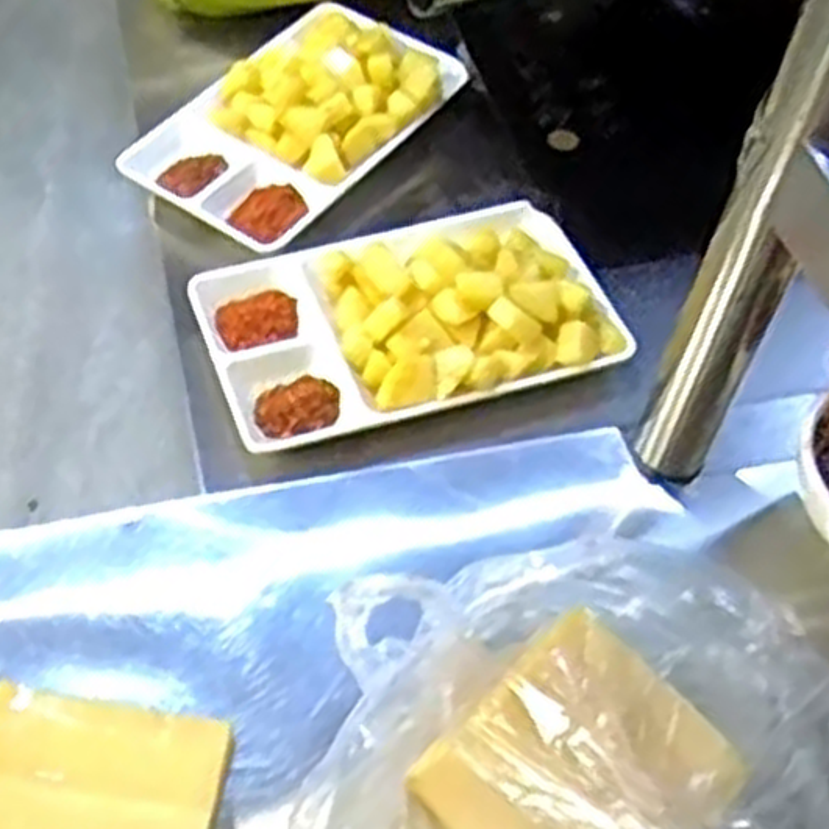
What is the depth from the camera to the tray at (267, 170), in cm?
80.9
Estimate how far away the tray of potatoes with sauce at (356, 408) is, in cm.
69.4
